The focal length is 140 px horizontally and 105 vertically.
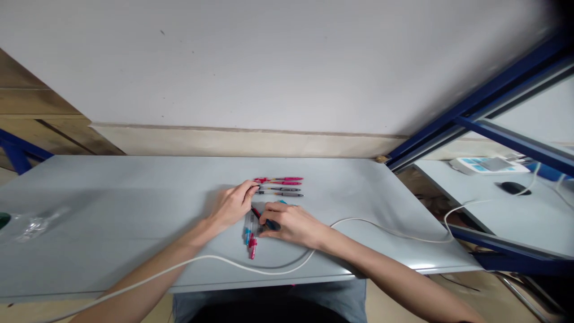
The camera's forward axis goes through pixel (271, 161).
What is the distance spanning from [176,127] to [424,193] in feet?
4.70

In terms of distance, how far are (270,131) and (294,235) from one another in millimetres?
339

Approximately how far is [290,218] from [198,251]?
0.18m

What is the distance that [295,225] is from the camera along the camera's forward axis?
0.25m

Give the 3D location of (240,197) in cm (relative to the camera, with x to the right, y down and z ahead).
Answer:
(-5.9, 9.3, 27.5)

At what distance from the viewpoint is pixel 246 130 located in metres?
0.41

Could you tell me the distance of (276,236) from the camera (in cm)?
27.3

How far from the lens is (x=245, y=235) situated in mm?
301

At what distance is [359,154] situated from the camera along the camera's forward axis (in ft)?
1.65

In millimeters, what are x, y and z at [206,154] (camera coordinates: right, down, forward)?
(-222, -29, 497)

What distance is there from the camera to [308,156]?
19.79 inches

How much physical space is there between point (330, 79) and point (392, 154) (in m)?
0.66

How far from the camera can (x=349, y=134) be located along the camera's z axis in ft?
1.44

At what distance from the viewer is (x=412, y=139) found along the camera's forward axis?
1.439ft

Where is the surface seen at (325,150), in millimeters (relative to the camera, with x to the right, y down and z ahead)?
(184, -45, 478)

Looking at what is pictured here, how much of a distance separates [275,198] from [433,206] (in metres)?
1.33

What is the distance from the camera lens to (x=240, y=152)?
479 millimetres
